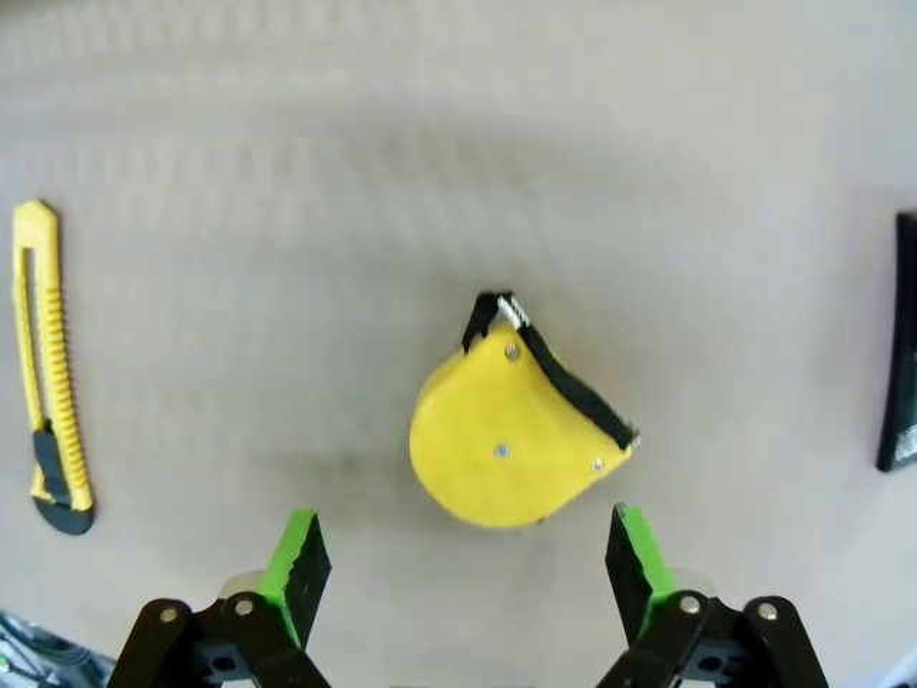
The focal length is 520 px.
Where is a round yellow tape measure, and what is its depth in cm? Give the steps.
Location: (510, 436)
Endpoints: (427, 491), (562, 368)
Apparent span = √((562 − 427)² + (491 − 368)²) = 183 px
Actual span ≈ 5.5 cm
Depth = focal length × actual span ÷ apparent span = 520 × 5.5 ÷ 183 = 15.6 cm
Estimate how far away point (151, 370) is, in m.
0.17
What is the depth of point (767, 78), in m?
0.14
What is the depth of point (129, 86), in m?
0.13
